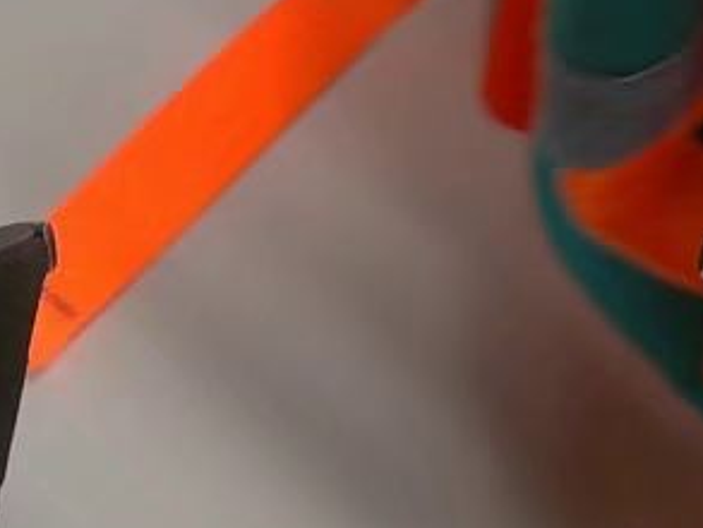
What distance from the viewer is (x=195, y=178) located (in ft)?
0.682

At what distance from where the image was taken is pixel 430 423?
0.602 feet

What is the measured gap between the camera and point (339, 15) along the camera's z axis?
22.5 cm

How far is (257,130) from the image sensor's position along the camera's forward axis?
0.700ft

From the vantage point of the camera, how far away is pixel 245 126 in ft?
0.702

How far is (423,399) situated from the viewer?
0.186 meters

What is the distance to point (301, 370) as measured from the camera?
191 millimetres

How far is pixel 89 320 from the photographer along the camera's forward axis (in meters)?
0.197

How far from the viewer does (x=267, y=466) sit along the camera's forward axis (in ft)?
0.591
